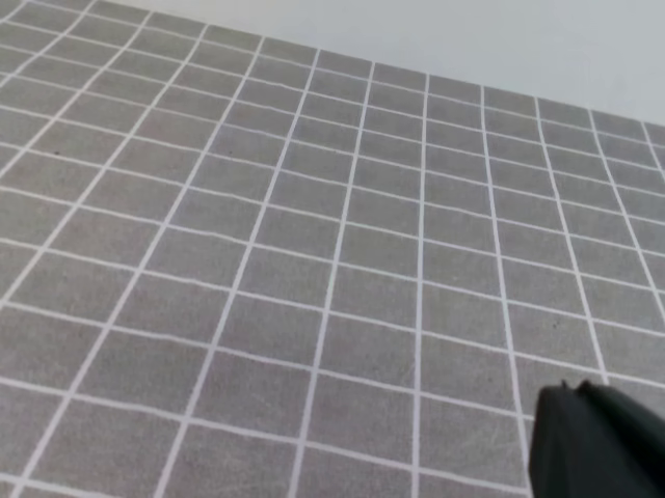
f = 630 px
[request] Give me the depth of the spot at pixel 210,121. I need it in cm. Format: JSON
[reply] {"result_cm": 44.4}
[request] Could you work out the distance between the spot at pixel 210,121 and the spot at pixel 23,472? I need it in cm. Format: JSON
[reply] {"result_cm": 27.7}
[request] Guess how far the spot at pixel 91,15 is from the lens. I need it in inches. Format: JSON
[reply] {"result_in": 21.0}
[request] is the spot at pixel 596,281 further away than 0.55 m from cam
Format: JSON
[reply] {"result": false}
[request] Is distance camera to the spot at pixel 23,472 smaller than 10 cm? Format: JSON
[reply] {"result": false}
